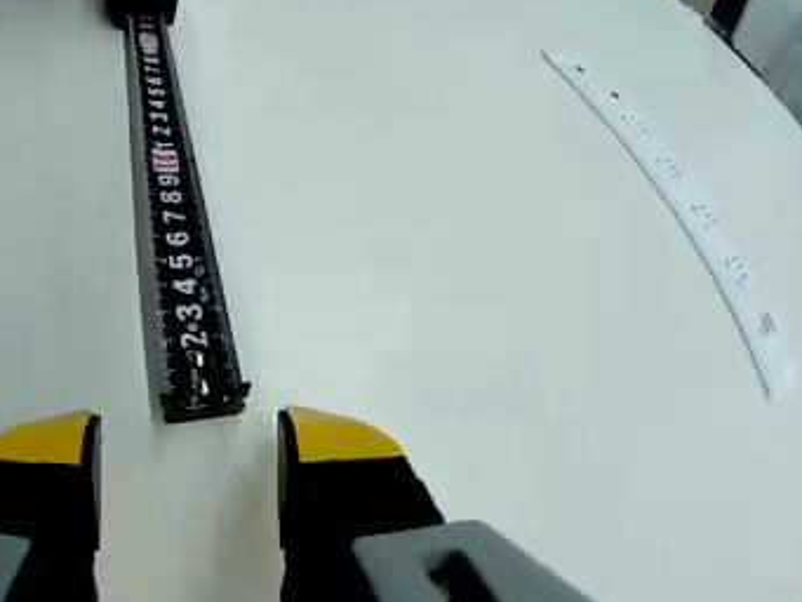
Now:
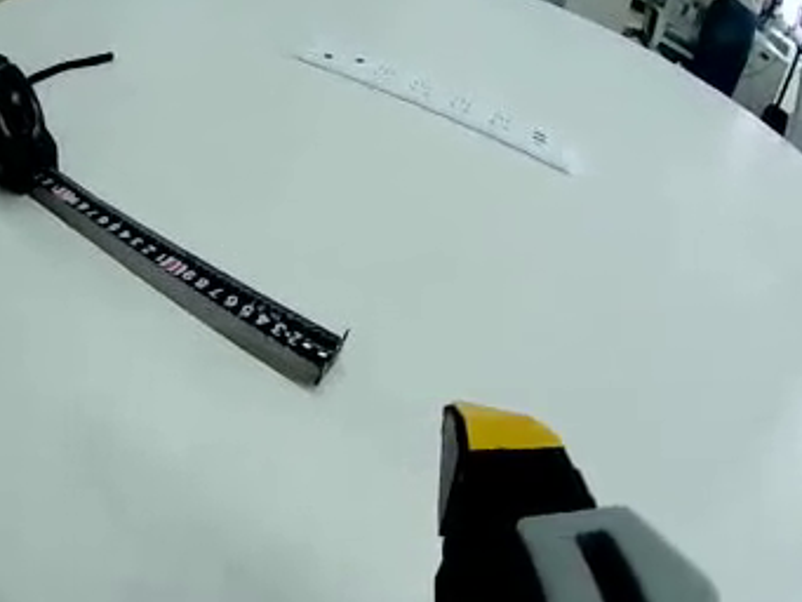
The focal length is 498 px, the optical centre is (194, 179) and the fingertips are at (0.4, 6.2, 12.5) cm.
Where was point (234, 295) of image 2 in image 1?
[188, 233]
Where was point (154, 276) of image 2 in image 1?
[137, 160]
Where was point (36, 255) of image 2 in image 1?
[78, 89]
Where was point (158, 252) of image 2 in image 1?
[167, 138]
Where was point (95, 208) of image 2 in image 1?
[161, 67]
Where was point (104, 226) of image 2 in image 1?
[147, 87]
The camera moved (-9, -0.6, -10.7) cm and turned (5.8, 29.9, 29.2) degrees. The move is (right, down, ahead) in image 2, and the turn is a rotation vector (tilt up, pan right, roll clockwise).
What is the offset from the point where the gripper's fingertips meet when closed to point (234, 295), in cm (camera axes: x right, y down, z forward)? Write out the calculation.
Match in image 1: (188, 233)
Lens distortion: small
With the camera's turn undone = (188, 233) rotated by (-5.8, -29.9, -29.2) degrees = (-41, 363)
Parallax in x = -41 − 234 = -275 px
Pixels from centre = -41 − 194 = -235 px
Depth = (focal length × move right − pixels from centre × move ahead) / parallax = (498 × (-9) − (-235) × (-10.7)) / (-275) = (-4482 − 2514.5) / (-275) = -6996.5 / (-275) = 25.4 cm
Right of the camera = (x − centre x) × depth / focal length = (234 − 194) × 25.4 / 498 = 2.0 cm
Down from the camera = (y − centre y) × depth / focal length = (295 − 179) × 25.4 / 498 = 5.9 cm
Offset = (right, down, depth) − fingertips = (2.0, 5.9, 25.4) − (0.4, 6.2, 12.5) = (1.6, -0.3, 12.9) cm
Would the fingertips close on that exact spot? no
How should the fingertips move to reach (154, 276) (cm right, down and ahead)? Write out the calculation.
Match in image 1: (137, 160)
Lens distortion: small
With the camera's turn undone = (137, 160) rotated by (-5.8, -29.9, -29.2) degrees = (-149, 325)
Parallax in x = -149 − 154 = -303 px
Pixels from centre = -149 − 194 = -343 px
Depth = (focal length × move right − pixels from centre × move ahead) / parallax = (498 × (-9) − (-343) × (-10.7)) / (-303) = (-4482 − 3670.1) / (-303) = -8152.1 / (-303) = 26.9 cm
Right of the camera = (x − centre x) × depth / focal length = (154 − 194) × 26.9 / 498 = -2.2 cm
Down from the camera = (y − centre y) × depth / focal length = (276 − 179) × 26.9 / 498 = 5.2 cm
Offset = (right, down, depth) − fingertips = (-2.2, 5.2, 26.9) − (0.4, 6.2, 12.5) = (-2.6, -1.0, 14.4) cm
Would the fingertips close on that exact spot? no
